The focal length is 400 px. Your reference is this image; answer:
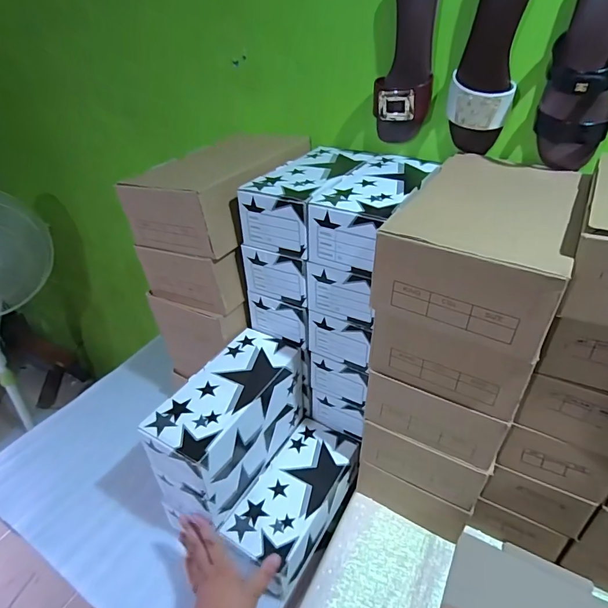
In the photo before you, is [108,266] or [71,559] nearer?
[71,559]

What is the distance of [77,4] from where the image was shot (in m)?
1.333

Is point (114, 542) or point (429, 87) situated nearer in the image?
point (429, 87)

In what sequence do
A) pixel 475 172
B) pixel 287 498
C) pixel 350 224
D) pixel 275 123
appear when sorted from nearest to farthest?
pixel 350 224 → pixel 475 172 → pixel 287 498 → pixel 275 123

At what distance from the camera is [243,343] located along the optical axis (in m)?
0.736

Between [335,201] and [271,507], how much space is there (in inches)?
19.99

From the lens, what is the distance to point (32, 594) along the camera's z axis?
1.375 m

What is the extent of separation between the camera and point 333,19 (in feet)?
2.245

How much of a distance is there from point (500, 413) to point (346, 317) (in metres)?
0.251

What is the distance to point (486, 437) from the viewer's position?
0.544m

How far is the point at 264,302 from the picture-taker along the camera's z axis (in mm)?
711

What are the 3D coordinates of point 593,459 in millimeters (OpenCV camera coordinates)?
(380, 204, 530)

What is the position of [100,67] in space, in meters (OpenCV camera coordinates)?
(-0.731, -0.849, 1.445)

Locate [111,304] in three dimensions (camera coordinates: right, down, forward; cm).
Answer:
(-86.9, 0.1, 181.7)

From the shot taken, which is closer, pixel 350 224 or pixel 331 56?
pixel 350 224

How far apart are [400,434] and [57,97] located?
1.601 m

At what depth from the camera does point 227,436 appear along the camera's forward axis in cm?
58.4

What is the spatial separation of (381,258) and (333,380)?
0.325 m

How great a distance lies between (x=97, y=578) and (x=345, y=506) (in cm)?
44.8

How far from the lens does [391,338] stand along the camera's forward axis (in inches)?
21.21

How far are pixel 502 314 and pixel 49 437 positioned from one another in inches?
38.99

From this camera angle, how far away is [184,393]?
2.113 ft

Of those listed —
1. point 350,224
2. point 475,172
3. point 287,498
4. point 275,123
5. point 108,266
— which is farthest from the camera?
point 108,266
